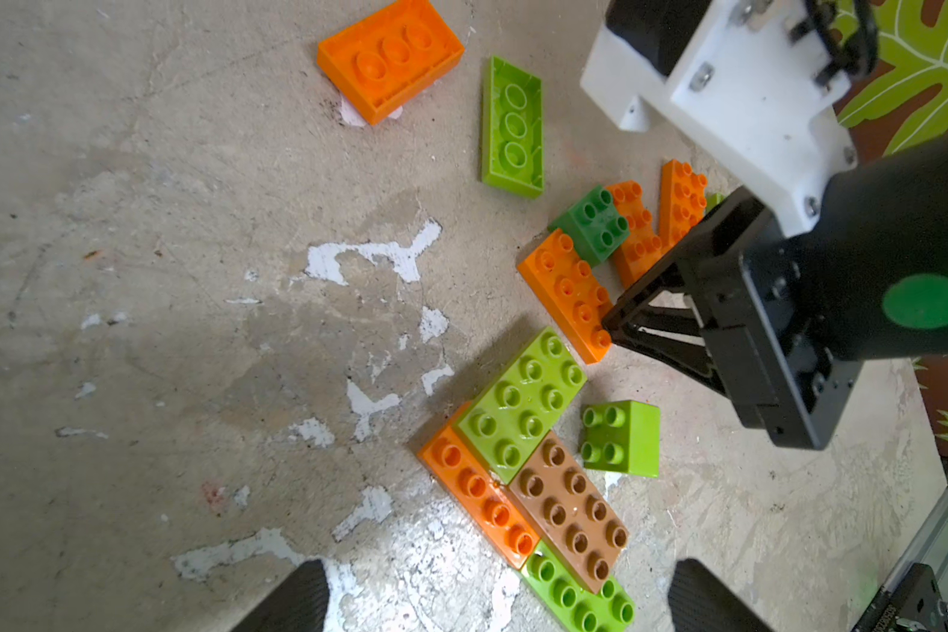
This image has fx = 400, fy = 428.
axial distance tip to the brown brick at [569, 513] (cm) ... 6.4
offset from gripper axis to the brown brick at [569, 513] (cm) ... 2.8 to the right, 4.7 down
